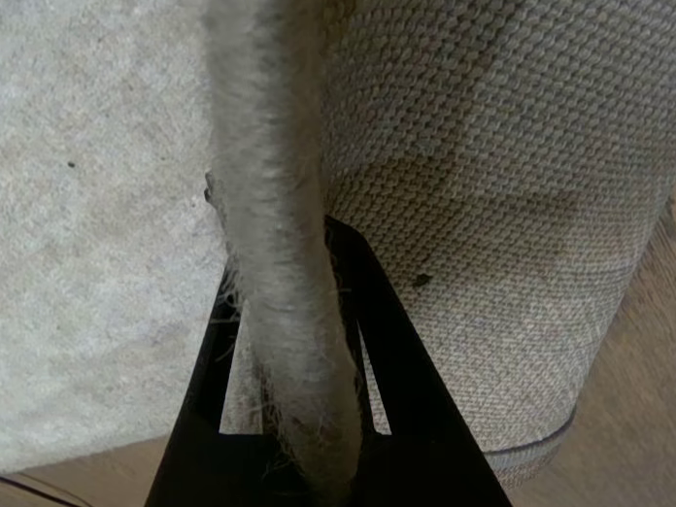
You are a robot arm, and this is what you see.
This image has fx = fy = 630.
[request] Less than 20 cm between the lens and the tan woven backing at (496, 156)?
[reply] yes
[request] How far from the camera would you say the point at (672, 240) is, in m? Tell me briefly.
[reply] Seen from the camera, the point at (672, 240) lies at a depth of 0.319 m.
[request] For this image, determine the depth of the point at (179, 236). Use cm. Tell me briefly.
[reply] The estimated depth of the point at (179, 236) from the camera is 34.2 cm.
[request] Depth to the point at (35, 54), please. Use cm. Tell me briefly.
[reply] The point at (35, 54) sits 26.3 cm from the camera.
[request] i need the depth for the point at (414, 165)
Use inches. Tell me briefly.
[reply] The point at (414, 165) lies at roughly 5.8 in from the camera.
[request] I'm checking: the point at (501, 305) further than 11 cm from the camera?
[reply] yes
